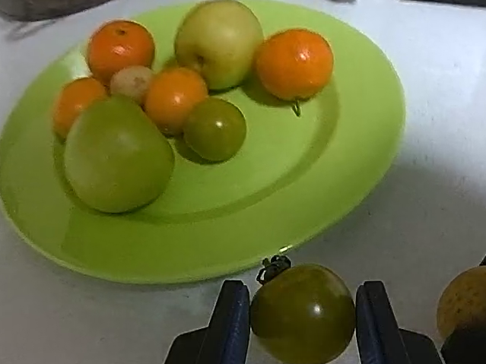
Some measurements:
Question: How wide is the green tomato seen at (216, 128) where the fingers would close on it?
Answer: approx. 1.1 inches

Question: Quick one: depth of the green tomato seen at (216, 128)?
Answer: approx. 8.3 inches

